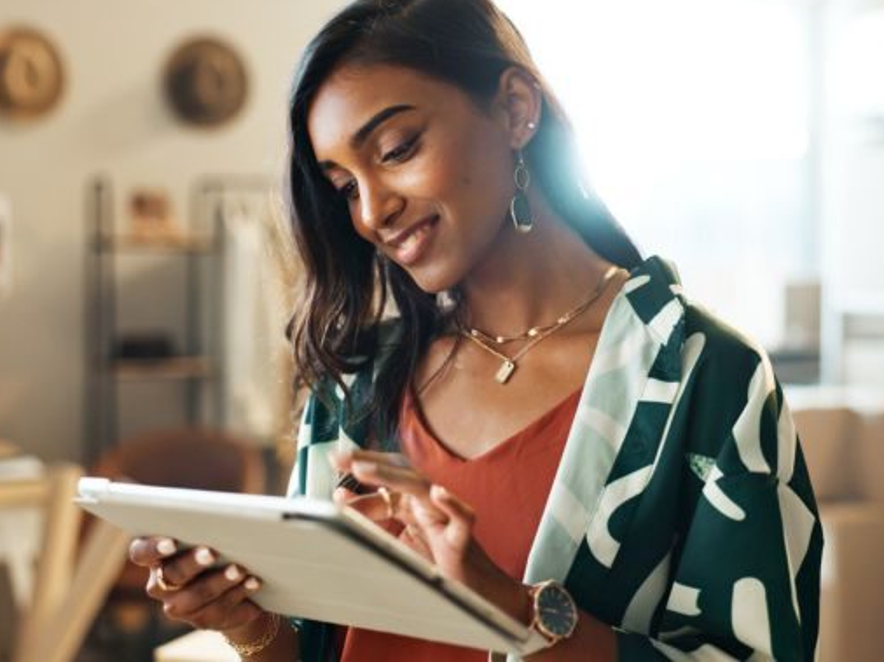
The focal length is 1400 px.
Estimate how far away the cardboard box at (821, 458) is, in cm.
380.9
